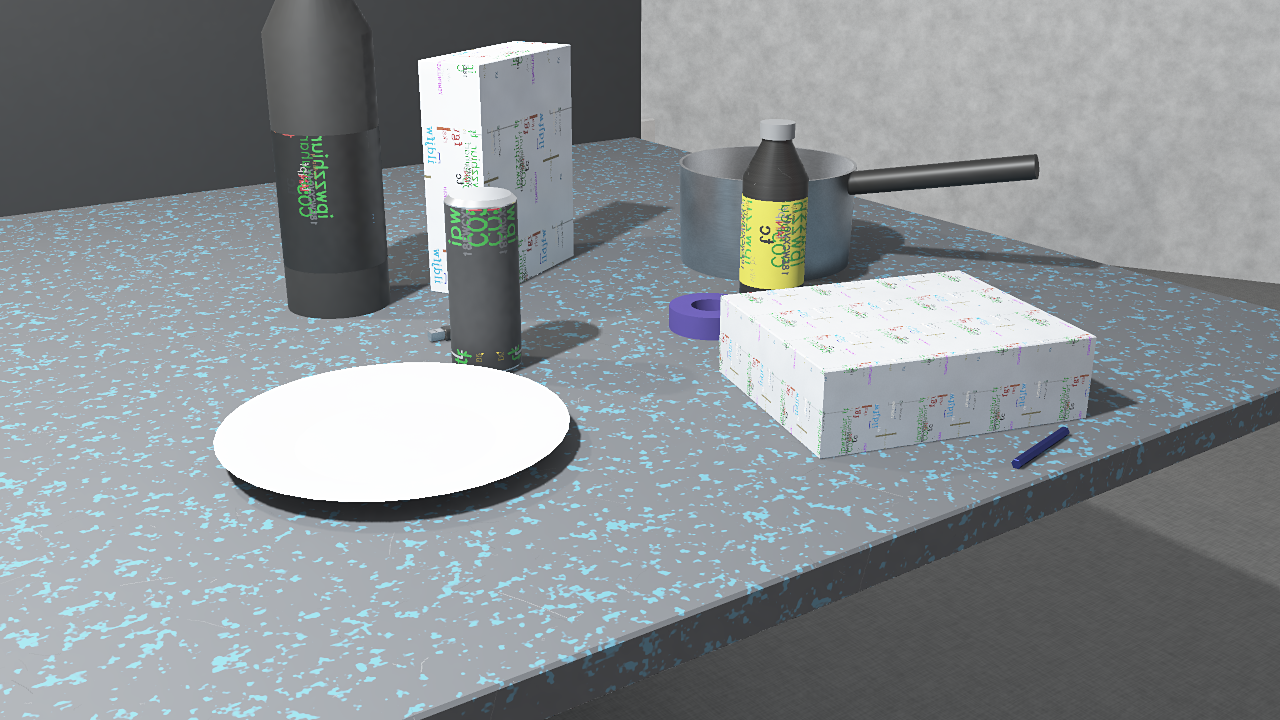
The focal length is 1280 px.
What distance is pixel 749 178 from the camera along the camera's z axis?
109.3 cm

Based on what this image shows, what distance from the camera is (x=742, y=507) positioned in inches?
29.74

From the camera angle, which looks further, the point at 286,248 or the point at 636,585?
the point at 286,248

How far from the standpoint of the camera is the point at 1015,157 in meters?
1.118

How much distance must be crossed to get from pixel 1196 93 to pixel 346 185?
10.752ft

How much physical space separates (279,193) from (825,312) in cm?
47.0

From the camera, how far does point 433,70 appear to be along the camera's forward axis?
3.541 ft

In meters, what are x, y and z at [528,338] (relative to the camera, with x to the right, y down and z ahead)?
(-0.090, -0.017, 1.035)

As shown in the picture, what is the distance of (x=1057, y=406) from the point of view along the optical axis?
87.0 cm

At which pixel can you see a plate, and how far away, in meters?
(391,432), 0.847 meters

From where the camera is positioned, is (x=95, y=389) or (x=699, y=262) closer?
(x=95, y=389)

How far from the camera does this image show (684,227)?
4.017 ft

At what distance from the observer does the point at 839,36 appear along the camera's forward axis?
4.047m

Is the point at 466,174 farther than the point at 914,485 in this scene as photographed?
Yes

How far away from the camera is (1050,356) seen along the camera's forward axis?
0.854 m

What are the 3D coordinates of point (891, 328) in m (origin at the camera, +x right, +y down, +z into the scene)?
(0.172, -0.022, 0.875)

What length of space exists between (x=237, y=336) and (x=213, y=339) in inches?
0.74

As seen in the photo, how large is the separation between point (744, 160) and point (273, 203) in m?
0.554
